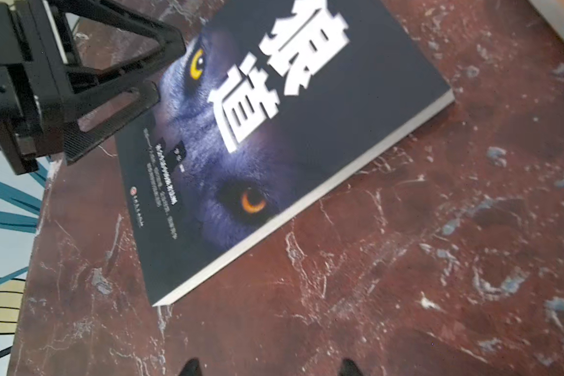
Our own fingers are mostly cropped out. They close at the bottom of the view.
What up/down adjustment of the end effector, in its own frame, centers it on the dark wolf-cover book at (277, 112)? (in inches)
Up: 1.6 inches.

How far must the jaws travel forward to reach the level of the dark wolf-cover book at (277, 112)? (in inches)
About 4.9 inches.

